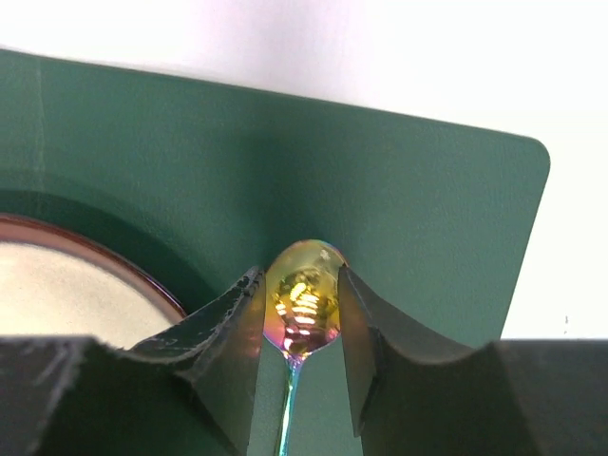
Question: How far is the green placemat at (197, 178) from the end effector fingertips (millimetres)? Roughly is fine.
Answer: 62 millimetres

Question: gripper has to go right for the plate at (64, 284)? (Y/N)
Answer: N

Question: distance gripper fingertips→the spoon (millimetres)? Roughly is fine.
Answer: 18 millimetres

Question: i need the depth for the plate
(in millimetres) Roughly is fine.
Answer: 159 millimetres

